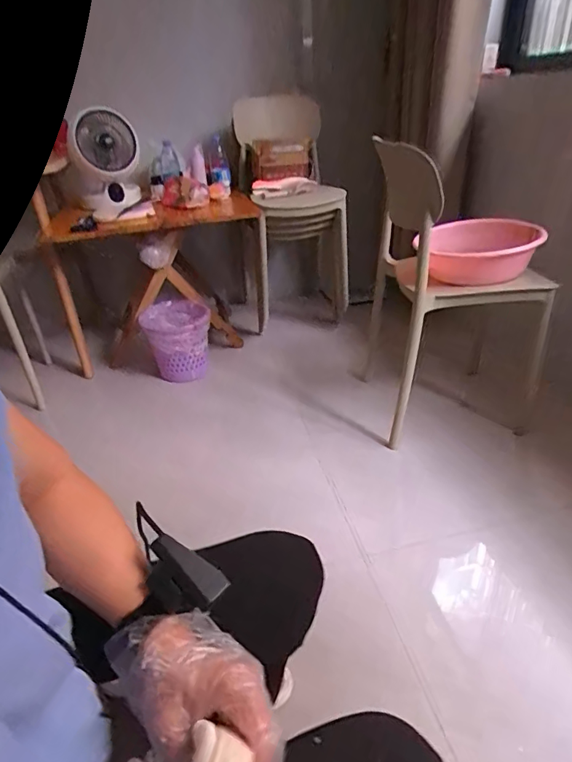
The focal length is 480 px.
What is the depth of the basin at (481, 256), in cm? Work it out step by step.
Edges: (429, 238), (547, 238)
Physical size ≈ 29.3 cm
Size in the image = 547 - 429 = 118 px
Depth = focal length · physical size / size in the image = 480 · 29.3 / 118 = 119.2 cm
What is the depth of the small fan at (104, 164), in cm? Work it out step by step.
Edges: (102, 107), (106, 221)
Physical size ≈ 36.9 cm
Size in the image = √((106 - 102)² + (221 - 107)²) = 114 px
Depth = focal length · physical size / size in the image = 480 · 36.9 / 114 = 155.4 cm
